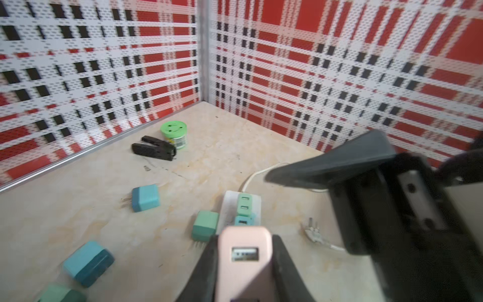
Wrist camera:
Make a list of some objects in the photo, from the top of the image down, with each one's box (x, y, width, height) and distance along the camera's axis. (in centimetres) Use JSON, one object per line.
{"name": "green plastic container", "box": [160, 121, 27, 28], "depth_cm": 46.0}
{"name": "black clamp", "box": [132, 136, 44, 25], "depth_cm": 43.2}
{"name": "white power strip", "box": [216, 191, 45, 44], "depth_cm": 32.4}
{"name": "green usb charger", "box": [237, 193, 16, 24], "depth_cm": 28.6}
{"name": "white power plug", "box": [302, 217, 44, 34], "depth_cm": 32.4}

